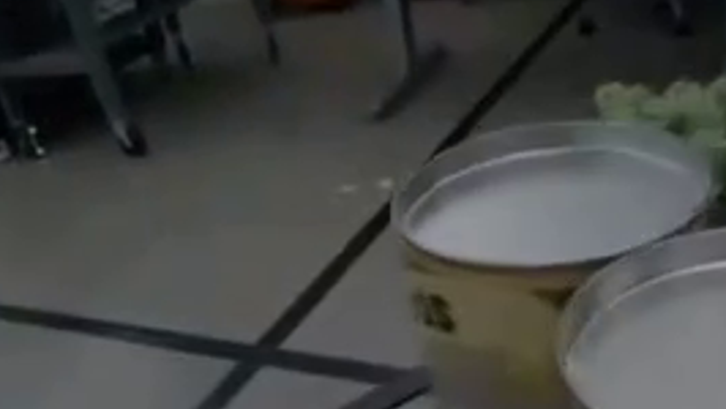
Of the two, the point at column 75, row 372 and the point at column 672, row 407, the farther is the point at column 75, row 372.
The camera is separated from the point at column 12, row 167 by 3.77 m.
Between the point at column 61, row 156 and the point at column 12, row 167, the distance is 0.22 m.
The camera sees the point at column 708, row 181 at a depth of 0.19 m.
